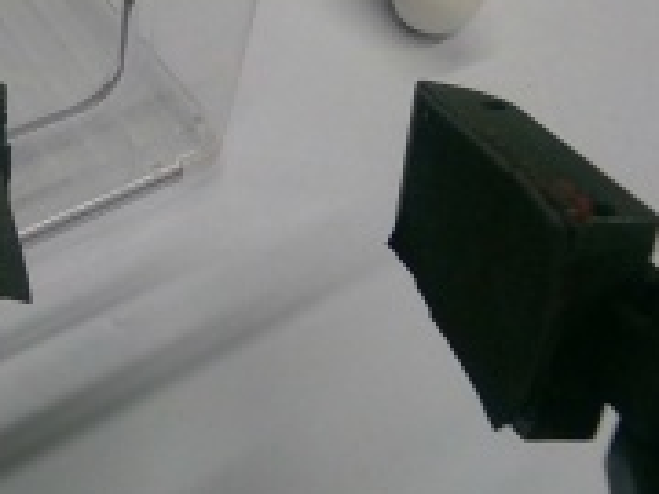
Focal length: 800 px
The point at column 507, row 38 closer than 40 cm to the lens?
Yes
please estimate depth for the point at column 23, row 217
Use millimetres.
About 164 mm.
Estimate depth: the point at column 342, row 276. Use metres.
That's 0.180 m.
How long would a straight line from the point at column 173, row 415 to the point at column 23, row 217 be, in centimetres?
Straight line: 5.4 cm.
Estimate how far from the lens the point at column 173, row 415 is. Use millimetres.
Roughly 151 mm from the viewpoint.
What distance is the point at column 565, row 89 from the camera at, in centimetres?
Close to 23.6 cm.
